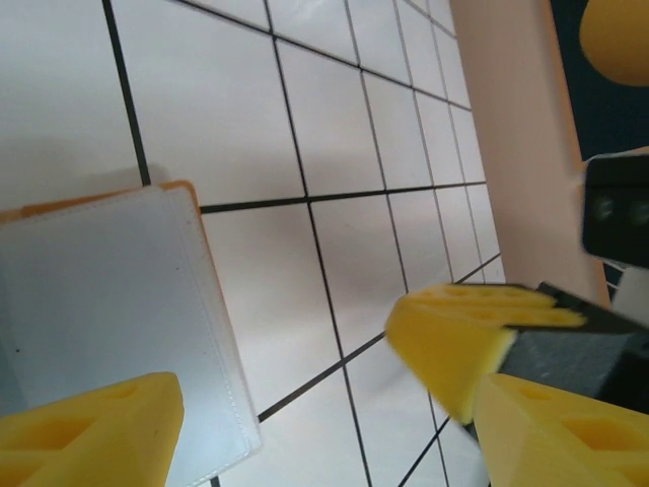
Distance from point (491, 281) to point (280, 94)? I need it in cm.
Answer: 37.9
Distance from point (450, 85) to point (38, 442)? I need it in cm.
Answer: 52.3
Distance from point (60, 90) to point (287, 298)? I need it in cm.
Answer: 13.3
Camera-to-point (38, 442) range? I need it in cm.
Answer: 6.9
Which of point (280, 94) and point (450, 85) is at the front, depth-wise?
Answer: point (280, 94)
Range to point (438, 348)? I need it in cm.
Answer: 13.0
